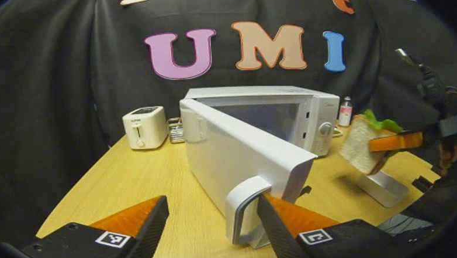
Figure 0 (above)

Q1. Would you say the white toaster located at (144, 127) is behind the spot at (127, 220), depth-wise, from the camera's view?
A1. yes

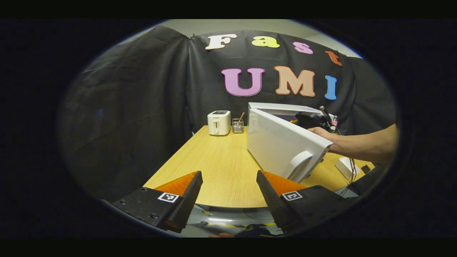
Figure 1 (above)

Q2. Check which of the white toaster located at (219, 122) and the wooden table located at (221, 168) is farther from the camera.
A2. the white toaster

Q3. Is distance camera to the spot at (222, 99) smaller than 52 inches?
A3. yes

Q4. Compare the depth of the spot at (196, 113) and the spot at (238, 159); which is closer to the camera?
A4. the spot at (238, 159)

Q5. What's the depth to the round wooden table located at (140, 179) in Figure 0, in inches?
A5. 18.0 inches

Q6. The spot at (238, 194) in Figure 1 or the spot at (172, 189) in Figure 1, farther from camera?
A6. the spot at (238, 194) in Figure 1

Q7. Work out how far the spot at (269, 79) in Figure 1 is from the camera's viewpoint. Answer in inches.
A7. 28.5 inches

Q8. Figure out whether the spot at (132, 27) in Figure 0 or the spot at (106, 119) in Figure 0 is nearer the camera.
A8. the spot at (132, 27) in Figure 0

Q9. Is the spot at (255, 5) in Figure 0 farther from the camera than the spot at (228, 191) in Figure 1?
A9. yes

